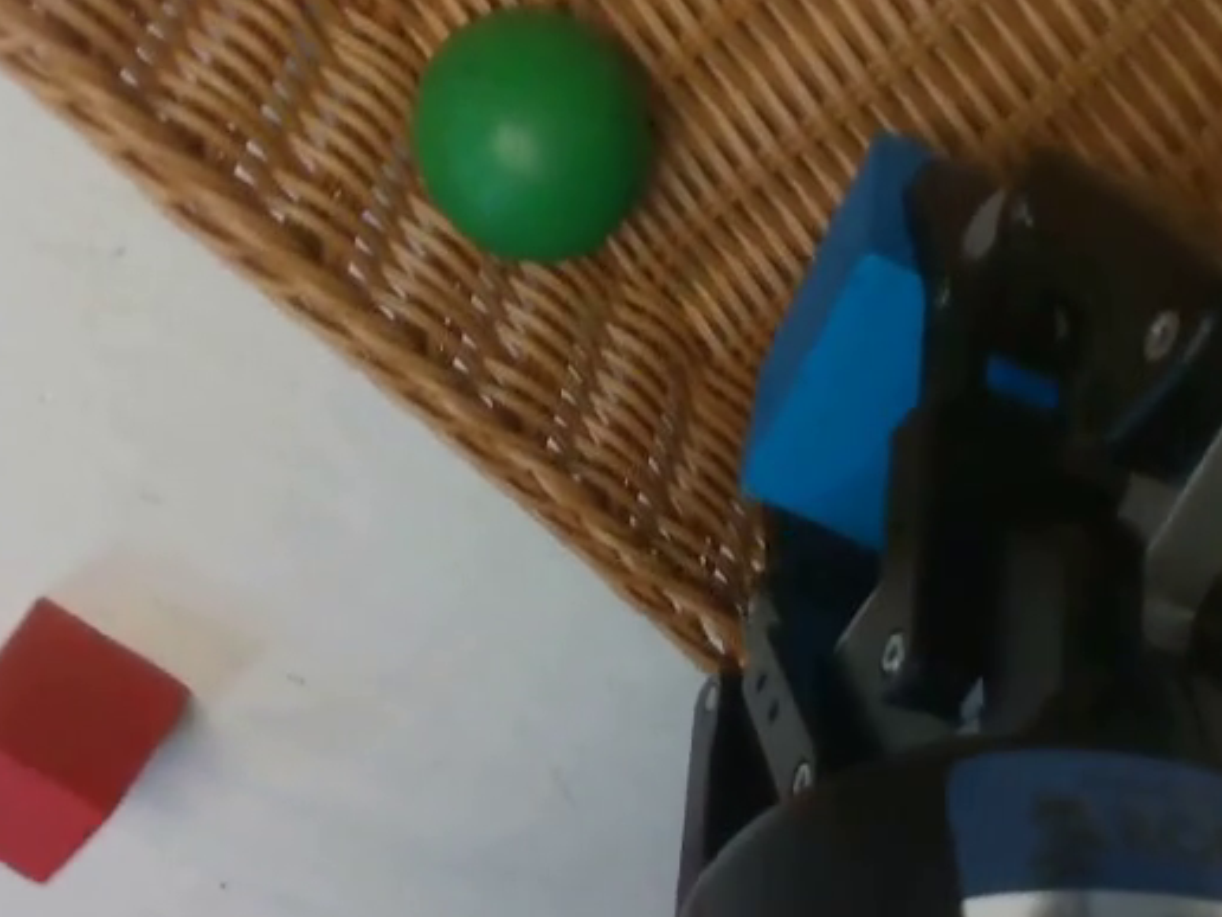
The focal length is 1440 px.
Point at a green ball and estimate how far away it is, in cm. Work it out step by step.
Position in the image: (531, 119)
Edges: (532, 10), (532, 259)
Size in the image = 259 - 10 = 249 px
True size: about 4.2 cm
Distance = focal length * true size / size in the image = 1440 * 4.2 / 249 = 24.3 cm
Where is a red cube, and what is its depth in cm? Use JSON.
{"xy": [67, 712], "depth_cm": 40.0}
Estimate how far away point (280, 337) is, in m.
0.347
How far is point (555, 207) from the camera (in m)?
0.256
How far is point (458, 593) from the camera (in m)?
0.394
